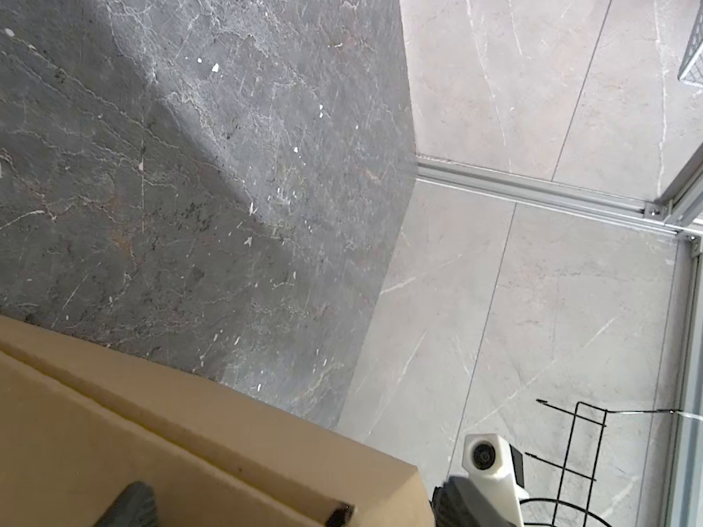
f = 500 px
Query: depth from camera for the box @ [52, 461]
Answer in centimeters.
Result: 10.2 centimeters
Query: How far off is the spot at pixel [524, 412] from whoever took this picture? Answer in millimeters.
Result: 835 millimeters
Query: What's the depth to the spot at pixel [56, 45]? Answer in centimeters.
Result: 18.6 centimeters
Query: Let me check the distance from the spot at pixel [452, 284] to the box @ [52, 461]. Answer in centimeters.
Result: 84.9 centimeters
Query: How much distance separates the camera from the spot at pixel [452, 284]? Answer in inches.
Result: 36.1 inches
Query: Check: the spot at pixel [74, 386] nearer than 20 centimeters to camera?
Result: yes
